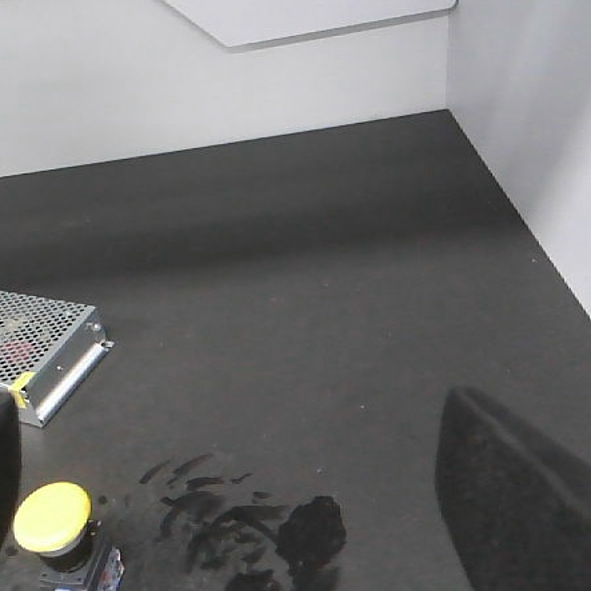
Q1. Find the gripper-frame vertical offset from the pointing axis to the yellow cap.
A1. The up/down move of the end effector in its own frame that lines it up with the yellow cap is 16.4 centimeters down.

Q2. Ignoring left-right and up-down, how far ahead of the fingers along the tool axis is the yellow cap?
A2. In the gripper's forward direction, the gap from the tips to the yellow cap measures 17.0 centimeters.

Q3. Where is the yellow cap left-right relative to the gripper fingers, and how far?
A3. The TCP must translate sideways to align with the yellow cap, by 8.8 centimeters left.

